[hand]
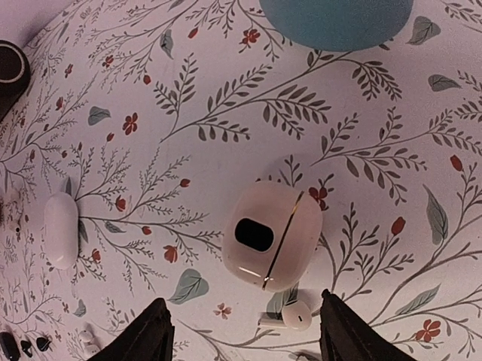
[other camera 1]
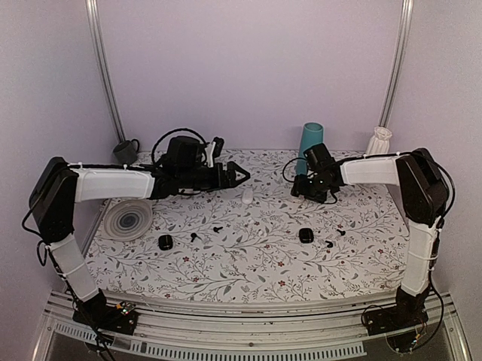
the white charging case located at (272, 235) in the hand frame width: 4.3cm.
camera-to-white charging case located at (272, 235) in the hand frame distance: 11.4cm.
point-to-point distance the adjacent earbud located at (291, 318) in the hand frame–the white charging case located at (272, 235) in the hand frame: 4.9cm.
